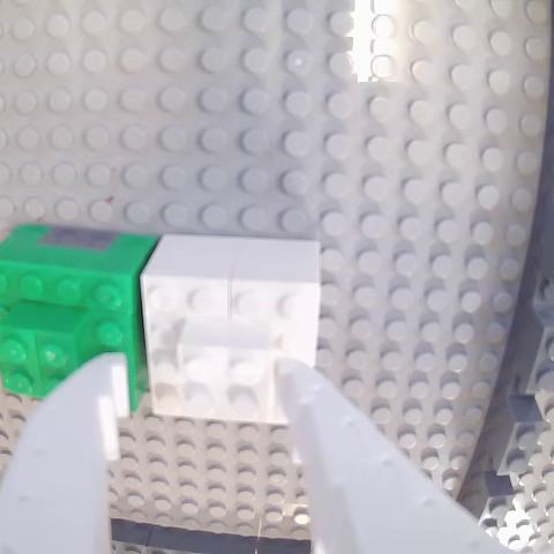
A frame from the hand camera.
How wide must the gripper open to fit around the white brick located at (231, 313) in inches? Leave out the unit. 1.3
Could you estimate how far the white brick located at (231, 313) is from the camera in inches? Leave out the unit. 4.5
